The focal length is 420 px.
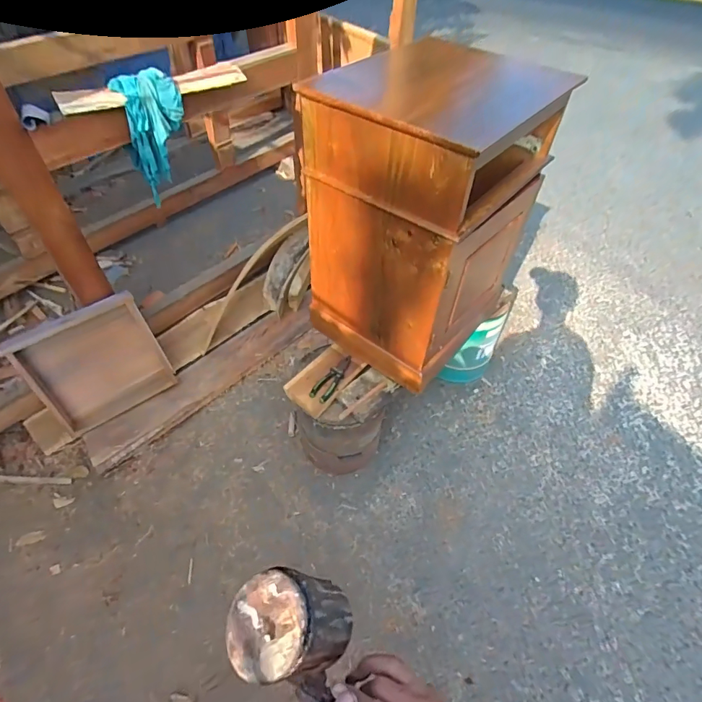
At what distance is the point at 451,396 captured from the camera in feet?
5.782

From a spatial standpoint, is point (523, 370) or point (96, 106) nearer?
point (96, 106)

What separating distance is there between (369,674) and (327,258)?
0.929 m

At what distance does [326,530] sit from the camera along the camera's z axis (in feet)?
4.638

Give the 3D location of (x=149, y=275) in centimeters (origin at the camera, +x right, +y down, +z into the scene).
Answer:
(-100.9, -37.8, 212.9)

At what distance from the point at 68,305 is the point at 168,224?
69.0 centimetres

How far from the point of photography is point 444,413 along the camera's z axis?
1.702 m

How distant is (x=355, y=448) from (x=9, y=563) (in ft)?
3.825

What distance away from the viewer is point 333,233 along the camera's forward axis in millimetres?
1065

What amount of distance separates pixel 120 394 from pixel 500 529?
1438mm

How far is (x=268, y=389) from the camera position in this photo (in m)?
1.755

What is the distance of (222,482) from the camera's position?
4.989ft

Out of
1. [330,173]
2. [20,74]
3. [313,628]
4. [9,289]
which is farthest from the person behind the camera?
[9,289]

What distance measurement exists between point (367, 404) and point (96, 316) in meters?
1.014

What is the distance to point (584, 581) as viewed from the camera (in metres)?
1.310

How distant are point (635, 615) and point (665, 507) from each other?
0.405 m

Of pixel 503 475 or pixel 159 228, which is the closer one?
pixel 503 475

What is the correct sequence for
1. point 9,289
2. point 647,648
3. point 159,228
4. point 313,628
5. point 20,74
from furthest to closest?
point 159,228 → point 9,289 → point 20,74 → point 647,648 → point 313,628

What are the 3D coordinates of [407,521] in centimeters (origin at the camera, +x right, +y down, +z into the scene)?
(19.0, 56.9, 142.0)

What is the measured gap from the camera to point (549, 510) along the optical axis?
1.442 metres

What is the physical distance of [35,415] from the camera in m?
1.622

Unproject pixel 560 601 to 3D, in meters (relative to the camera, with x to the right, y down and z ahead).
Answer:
(0.630, 0.754, 1.279)

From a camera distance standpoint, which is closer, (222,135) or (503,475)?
(503,475)
